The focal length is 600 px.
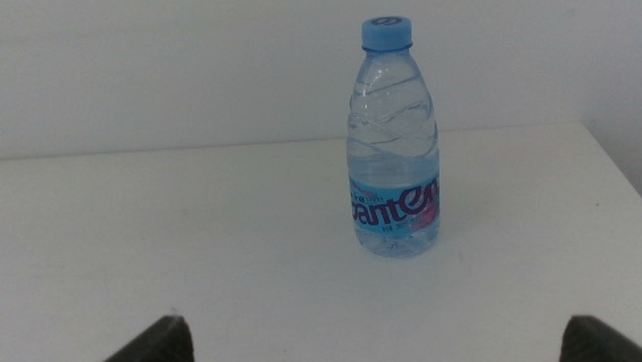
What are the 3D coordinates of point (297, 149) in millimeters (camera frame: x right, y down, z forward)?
(-25, -33, 634)

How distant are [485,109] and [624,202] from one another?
191 mm

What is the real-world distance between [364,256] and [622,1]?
36.0 centimetres

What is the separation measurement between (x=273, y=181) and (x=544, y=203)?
0.245m

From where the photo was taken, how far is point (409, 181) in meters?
0.403

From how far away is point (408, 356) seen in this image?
0.351 metres

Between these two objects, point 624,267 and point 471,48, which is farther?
point 471,48

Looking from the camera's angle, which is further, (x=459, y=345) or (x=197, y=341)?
(x=197, y=341)

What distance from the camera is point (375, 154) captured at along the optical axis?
399mm

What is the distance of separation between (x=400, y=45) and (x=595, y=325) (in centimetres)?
28.9

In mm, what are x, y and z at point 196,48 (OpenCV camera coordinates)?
(-125, -133, 615)

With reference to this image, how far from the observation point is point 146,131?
2.179 feet

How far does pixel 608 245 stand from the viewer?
16.84 inches

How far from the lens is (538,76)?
0.607 meters

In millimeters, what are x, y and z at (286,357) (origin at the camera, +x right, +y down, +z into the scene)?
(-21, 106, 360)

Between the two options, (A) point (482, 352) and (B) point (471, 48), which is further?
(B) point (471, 48)

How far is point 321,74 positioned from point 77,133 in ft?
0.905

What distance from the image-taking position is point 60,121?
664 mm

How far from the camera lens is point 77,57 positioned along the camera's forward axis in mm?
628

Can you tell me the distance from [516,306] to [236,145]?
378mm

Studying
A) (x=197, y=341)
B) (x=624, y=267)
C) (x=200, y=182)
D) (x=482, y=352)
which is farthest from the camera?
(x=200, y=182)

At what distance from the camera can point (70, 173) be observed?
63.2 cm

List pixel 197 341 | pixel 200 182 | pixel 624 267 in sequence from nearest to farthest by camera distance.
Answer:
pixel 197 341 → pixel 624 267 → pixel 200 182
